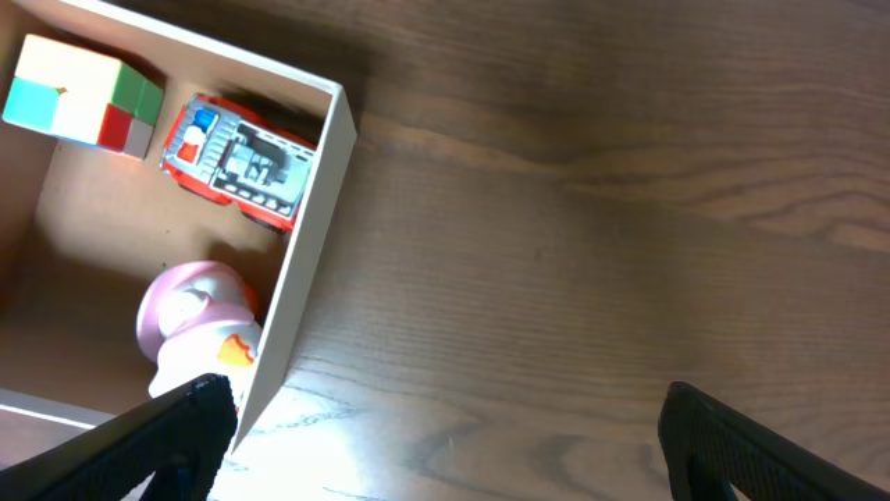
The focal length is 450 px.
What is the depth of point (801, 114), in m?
0.352
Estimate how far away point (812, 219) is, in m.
0.354
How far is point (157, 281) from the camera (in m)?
0.254
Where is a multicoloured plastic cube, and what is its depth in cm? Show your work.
Pixel: (81, 98)
Endpoints: (73, 140), (98, 53)
Size in pixels = √((98 - 73)² + (140 - 53)²) = 91 px
Physical size ≈ 4.9 cm
Depth = focal length · physical size / size in pixels = 450 · 4.9 / 91 = 24.2 cm
